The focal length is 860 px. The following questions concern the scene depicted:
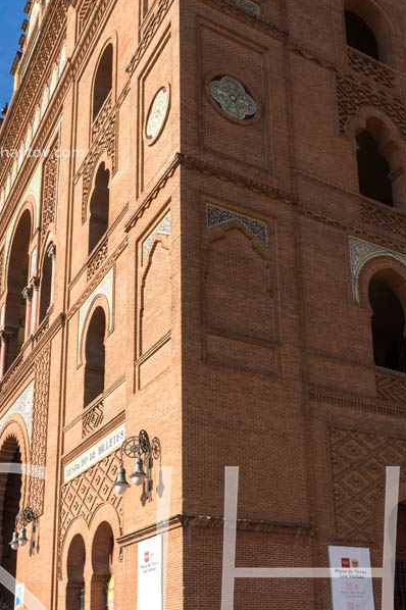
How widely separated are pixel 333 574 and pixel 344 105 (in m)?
8.50

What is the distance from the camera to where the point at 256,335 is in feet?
40.4

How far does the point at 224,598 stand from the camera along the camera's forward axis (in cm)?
1057

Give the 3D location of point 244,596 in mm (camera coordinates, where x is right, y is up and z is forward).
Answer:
(515, -3616, 10705)

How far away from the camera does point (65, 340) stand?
17500mm

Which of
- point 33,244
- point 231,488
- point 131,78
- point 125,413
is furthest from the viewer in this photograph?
point 33,244

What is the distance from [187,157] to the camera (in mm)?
12689

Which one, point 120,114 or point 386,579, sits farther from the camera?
point 120,114

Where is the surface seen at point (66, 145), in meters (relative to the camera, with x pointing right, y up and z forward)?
(-3.17, 3.73, 20.20)

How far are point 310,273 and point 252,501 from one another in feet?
13.0

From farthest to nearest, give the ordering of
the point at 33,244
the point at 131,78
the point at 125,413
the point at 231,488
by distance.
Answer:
the point at 33,244, the point at 131,78, the point at 125,413, the point at 231,488

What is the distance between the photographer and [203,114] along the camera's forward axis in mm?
13410

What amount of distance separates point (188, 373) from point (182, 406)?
47 centimetres

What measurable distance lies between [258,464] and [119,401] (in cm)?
322

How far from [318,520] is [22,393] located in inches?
416

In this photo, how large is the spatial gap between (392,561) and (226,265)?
494 cm

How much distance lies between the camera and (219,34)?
14254 millimetres

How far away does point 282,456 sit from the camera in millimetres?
11776

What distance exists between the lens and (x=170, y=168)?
1284cm

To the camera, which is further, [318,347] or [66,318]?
[66,318]

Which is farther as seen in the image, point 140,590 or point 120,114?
point 120,114

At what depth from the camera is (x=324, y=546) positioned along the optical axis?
11.8m

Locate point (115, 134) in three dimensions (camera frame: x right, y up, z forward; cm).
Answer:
(-171, 335, 1691)
